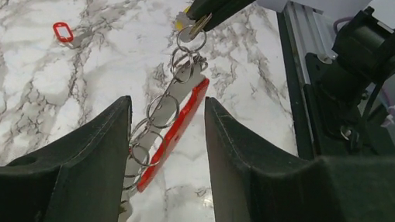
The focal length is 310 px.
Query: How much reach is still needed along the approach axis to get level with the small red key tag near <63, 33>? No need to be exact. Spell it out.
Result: two hundred forty-eight millimetres
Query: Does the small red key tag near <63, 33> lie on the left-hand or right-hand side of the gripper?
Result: left
